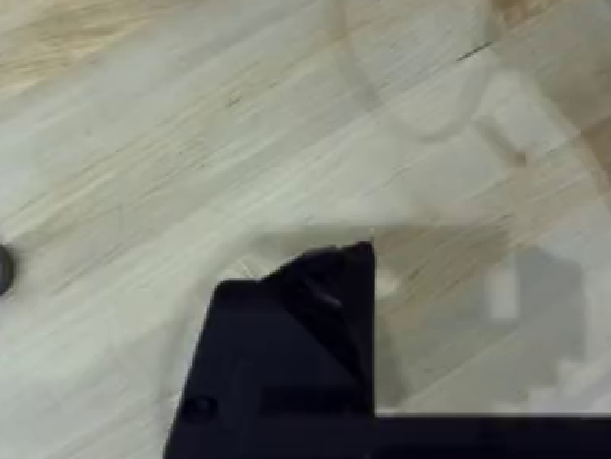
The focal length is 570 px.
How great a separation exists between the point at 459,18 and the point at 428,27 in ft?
0.080

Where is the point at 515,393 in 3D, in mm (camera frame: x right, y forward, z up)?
(141, 372, -110)

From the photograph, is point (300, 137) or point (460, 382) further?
point (300, 137)

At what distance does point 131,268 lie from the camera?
40.6 centimetres

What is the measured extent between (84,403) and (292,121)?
233 millimetres

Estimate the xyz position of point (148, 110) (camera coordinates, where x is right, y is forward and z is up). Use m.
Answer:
(-0.109, 0.417, 0.084)

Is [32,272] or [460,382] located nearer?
[460,382]

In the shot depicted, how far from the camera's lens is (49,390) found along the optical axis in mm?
401

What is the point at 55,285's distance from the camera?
0.409 metres

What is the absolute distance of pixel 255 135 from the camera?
1.340 ft

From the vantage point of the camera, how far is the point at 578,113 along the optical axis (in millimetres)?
389

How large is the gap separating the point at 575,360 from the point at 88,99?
0.383 metres

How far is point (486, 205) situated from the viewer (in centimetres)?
38.8

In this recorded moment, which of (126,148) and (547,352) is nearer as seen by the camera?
(547,352)

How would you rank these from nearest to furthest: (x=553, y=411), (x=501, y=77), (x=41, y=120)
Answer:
(x=553, y=411) → (x=501, y=77) → (x=41, y=120)

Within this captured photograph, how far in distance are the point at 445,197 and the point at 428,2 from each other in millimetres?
145

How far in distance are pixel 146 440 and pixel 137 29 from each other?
0.284 metres

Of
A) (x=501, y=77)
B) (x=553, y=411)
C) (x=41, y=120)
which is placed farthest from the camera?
(x=41, y=120)

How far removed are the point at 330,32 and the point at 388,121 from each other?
0.079 m

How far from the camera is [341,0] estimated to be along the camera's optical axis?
1.359 feet

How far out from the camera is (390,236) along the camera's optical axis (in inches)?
15.41

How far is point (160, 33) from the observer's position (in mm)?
423

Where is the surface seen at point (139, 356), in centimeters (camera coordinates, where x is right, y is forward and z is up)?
(-10.9, 39.8, -8.4)
